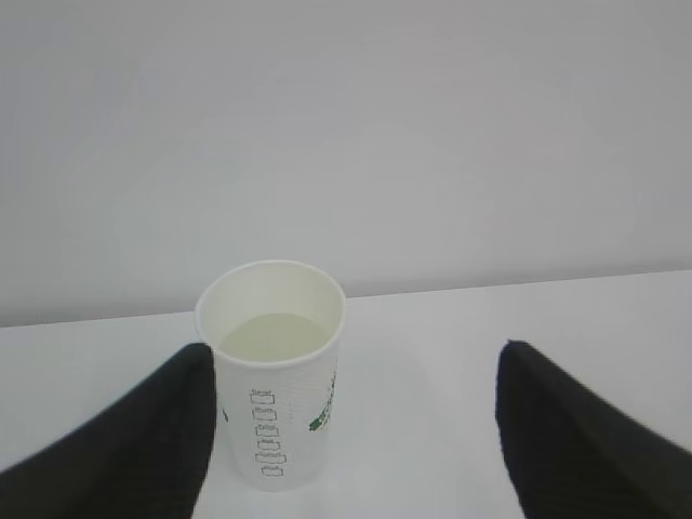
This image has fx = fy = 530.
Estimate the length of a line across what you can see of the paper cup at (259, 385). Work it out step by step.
Real size ≈ 13.0 cm
Endpoints: (247, 480), (277, 260)
Size in the image = √((277 − 247)² + (480 − 260)²) = 222 px
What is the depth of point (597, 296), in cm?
49.2
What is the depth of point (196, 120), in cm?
38.5
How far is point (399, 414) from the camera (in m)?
0.365
